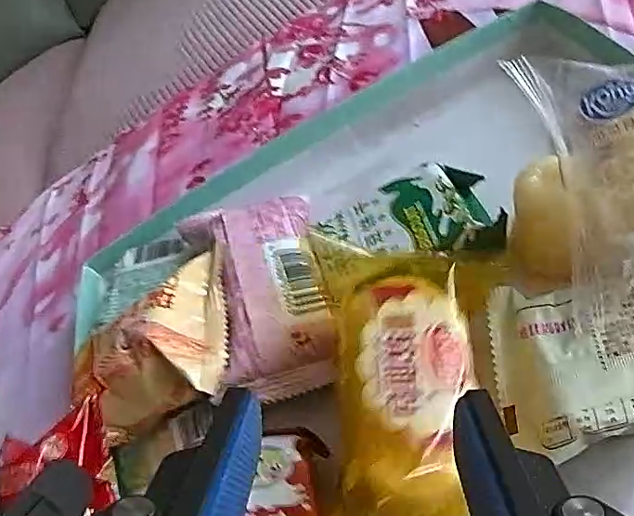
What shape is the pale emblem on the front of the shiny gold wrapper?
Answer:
An oval with scalloped edges
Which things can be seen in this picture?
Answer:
Wrapped snacks, a box, floral fabric, gripper fingers
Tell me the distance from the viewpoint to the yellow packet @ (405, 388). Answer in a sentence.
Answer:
Measured from the camera, the yellow packet @ (405, 388) is 15.5 centimeters away.
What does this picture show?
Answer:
A gripper is held over an open box of assorted wrapped snacks resting on pink floral fabric.
